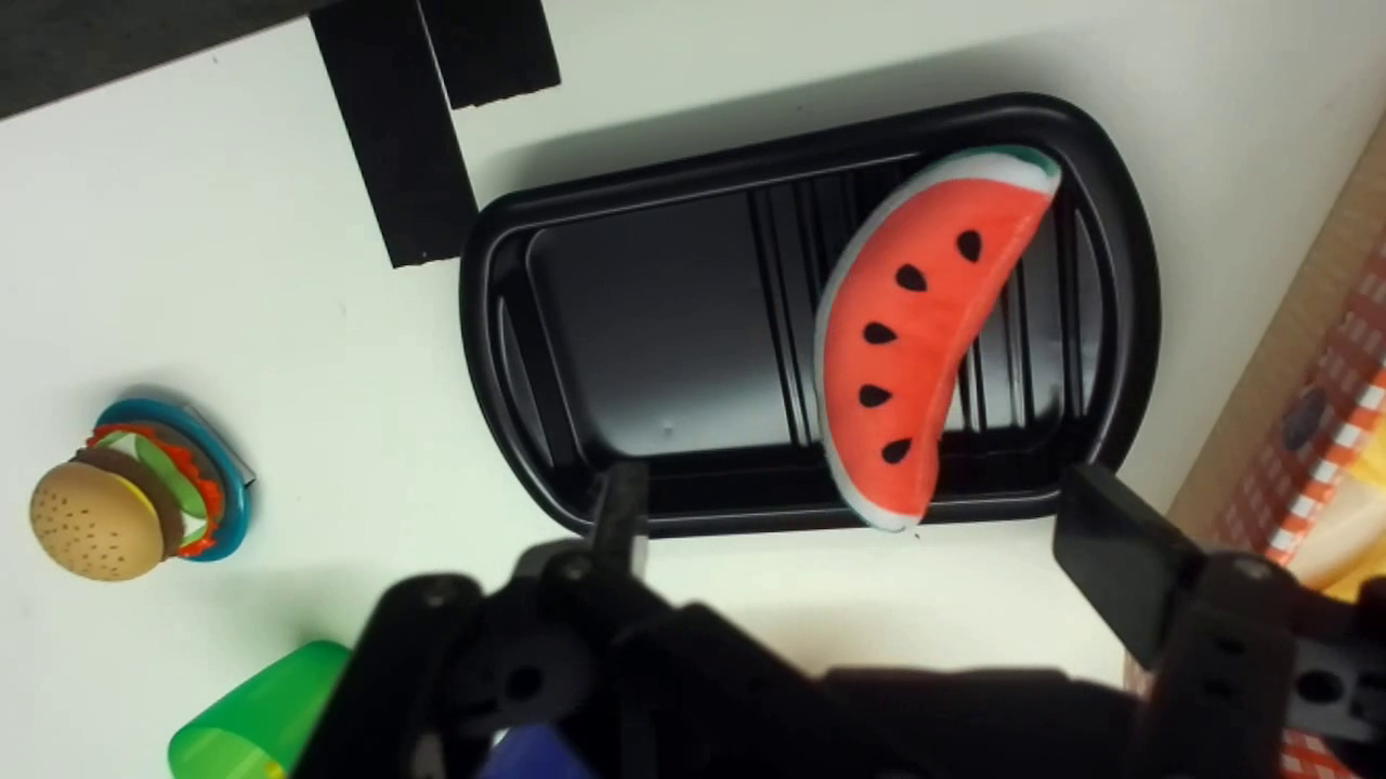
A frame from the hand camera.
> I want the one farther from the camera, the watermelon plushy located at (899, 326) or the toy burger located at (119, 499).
the toy burger
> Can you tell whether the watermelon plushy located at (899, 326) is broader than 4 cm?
yes
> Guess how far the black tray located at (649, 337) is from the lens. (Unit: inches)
roughly 13.3 in
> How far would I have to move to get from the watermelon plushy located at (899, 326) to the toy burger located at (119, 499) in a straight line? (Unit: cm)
roughly 37.2 cm
